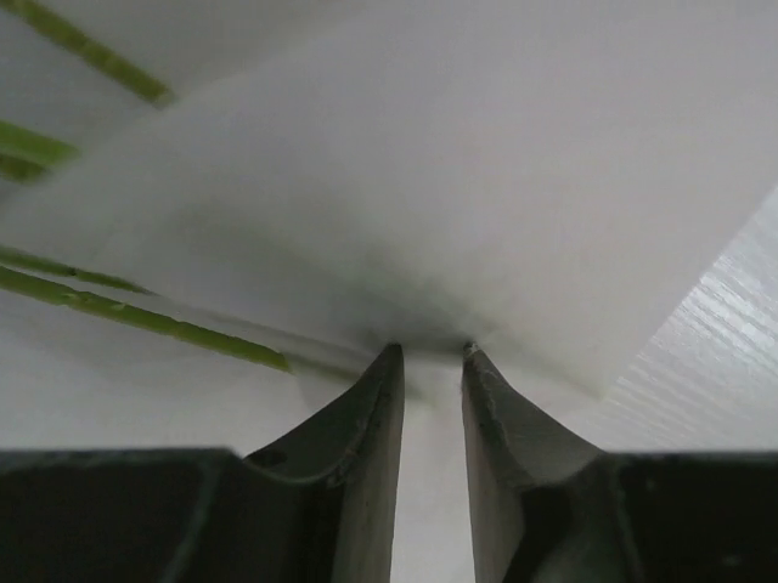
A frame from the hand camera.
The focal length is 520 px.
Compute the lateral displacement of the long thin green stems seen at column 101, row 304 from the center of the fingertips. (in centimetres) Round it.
8 cm left
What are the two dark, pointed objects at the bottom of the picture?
Gripper fingers
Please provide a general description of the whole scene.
Two dark gripper fingers reach up from the bottom of the picture towards a pale, sheet-like material. Several thin green strips resembling stems extend in from the left, some of them partly covered by the sheet. A pale, streaked surface is visible at the right, and parts of the image are blurred.
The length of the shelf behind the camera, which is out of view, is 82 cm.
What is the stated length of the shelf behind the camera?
The stated length of the shelf is 82 cm.
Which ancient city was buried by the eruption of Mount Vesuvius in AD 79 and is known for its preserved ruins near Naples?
Pompeii
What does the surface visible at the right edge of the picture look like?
It is a pale grey or white surface with fine streaks running across it.
